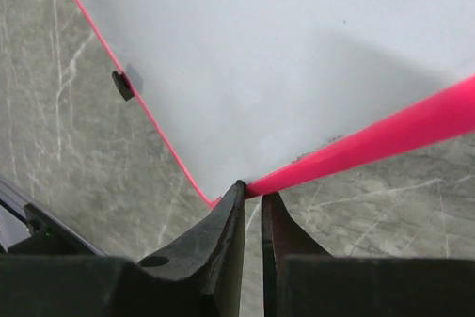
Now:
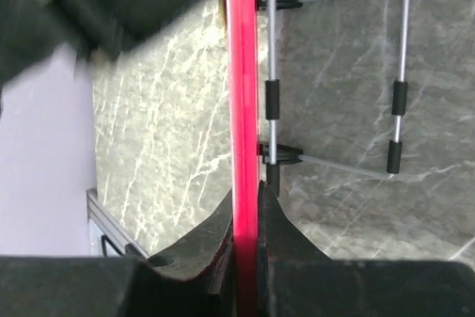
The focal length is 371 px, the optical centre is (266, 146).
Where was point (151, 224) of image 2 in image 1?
[41, 172]
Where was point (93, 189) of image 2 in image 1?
out of view
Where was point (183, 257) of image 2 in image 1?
on the gripper
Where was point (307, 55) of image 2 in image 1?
out of view
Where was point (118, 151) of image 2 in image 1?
out of view
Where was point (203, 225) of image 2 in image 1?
on the gripper
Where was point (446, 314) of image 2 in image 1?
on the gripper
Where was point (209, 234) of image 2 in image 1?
on the gripper
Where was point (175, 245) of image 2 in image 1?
on the gripper
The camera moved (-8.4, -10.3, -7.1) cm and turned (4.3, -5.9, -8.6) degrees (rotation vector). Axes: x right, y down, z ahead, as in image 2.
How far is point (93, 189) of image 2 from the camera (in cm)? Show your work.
In image 1: out of view, so can't triangulate
Depth by eye ≈ 84.0 cm
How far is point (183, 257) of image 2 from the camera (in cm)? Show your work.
In image 1: it moves with the camera, so can't triangulate
Depth by eye ≈ 7.6 cm
